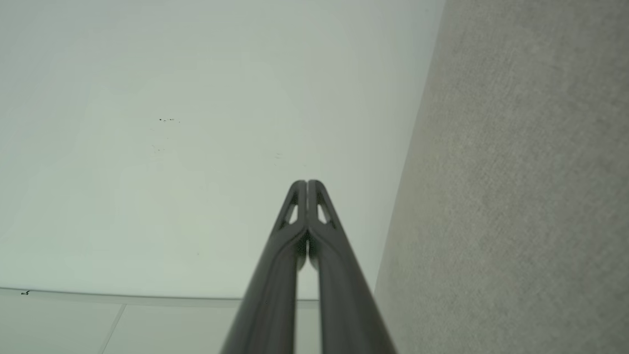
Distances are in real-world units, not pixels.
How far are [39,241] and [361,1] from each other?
1.199 m

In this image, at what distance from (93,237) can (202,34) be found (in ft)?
2.490

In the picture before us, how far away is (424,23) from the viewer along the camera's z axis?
0.494 m

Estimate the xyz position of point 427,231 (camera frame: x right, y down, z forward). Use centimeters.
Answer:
(13.3, 6.4, 32.8)

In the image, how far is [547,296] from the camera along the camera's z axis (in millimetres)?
161

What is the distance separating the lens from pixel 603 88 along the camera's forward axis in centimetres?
12.9

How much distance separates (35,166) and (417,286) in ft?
3.180

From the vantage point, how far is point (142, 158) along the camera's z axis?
2.211 feet

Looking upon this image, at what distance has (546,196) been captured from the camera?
0.161 metres

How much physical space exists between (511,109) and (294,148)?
50.0 centimetres

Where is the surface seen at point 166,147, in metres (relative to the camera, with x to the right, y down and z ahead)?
(-0.366, -0.073, 0.658)

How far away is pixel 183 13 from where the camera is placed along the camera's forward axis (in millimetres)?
497

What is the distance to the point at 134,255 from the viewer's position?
2.889 feet

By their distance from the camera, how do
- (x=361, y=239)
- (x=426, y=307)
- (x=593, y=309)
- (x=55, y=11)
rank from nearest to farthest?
(x=593, y=309) → (x=426, y=307) → (x=55, y=11) → (x=361, y=239)

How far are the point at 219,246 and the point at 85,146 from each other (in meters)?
0.449

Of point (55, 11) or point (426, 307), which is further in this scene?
point (55, 11)

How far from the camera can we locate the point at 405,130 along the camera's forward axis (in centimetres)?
61.6

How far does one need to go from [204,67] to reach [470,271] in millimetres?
570

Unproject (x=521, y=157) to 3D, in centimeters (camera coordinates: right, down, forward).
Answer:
(13.6, -1.3, 18.1)

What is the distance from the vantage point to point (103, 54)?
537 mm

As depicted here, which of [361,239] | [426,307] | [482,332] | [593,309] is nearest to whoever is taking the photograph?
[593,309]

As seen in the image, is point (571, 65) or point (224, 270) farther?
point (224, 270)

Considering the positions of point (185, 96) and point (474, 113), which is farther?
point (185, 96)
